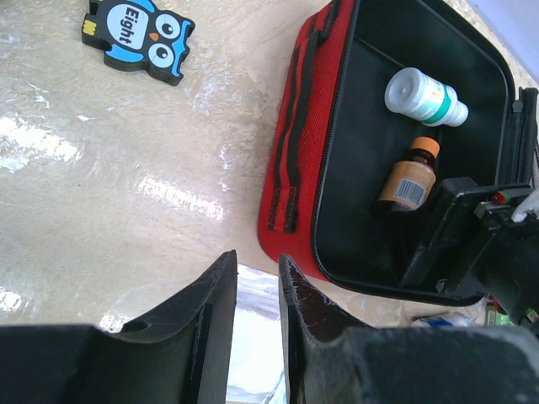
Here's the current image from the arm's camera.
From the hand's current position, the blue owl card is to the left.
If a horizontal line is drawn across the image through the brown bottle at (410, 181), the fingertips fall below it.
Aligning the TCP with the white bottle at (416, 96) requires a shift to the right.
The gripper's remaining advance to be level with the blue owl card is 16 cm.
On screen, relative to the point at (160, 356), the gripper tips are higher.
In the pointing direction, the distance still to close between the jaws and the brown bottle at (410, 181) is 15 cm.
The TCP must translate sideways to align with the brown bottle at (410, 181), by 14 cm right.
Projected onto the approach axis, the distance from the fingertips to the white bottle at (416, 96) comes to 22 cm.
